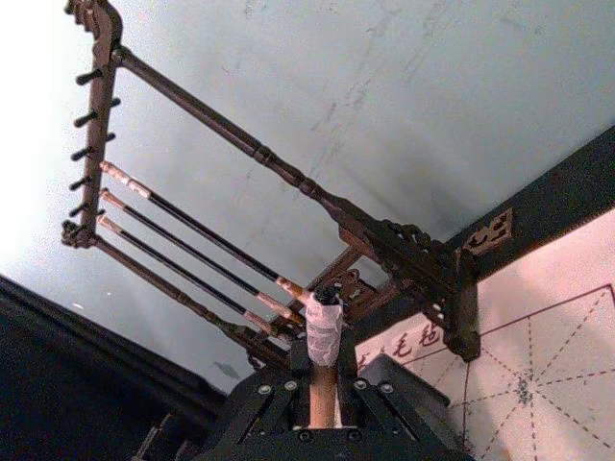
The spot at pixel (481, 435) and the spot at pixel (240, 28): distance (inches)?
I get 14.1 inches.

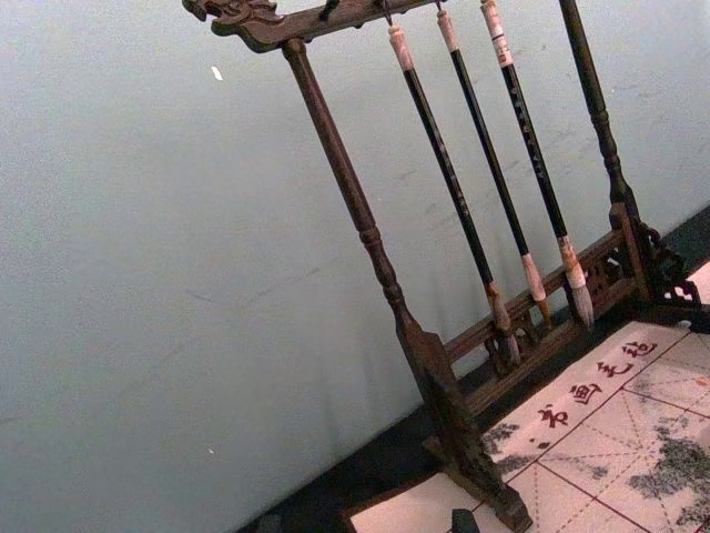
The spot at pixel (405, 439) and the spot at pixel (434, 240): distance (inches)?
I get 7.1 inches.

